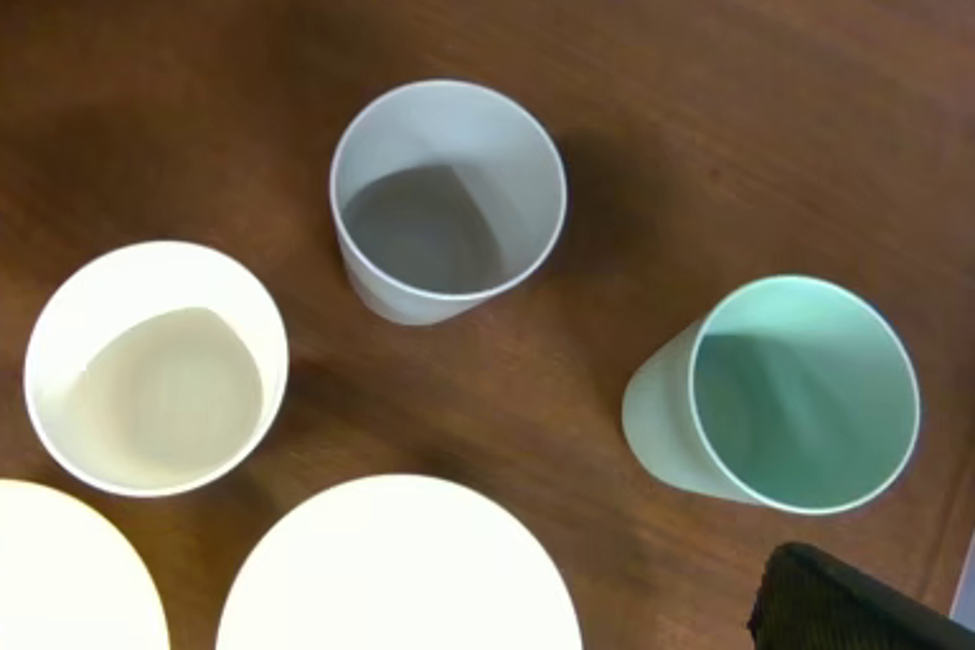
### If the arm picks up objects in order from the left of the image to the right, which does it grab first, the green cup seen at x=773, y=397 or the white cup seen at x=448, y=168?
The white cup.

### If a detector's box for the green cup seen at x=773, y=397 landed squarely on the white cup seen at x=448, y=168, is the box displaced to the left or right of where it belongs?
Left.

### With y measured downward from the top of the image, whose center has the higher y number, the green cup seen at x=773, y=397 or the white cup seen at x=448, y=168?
The green cup.

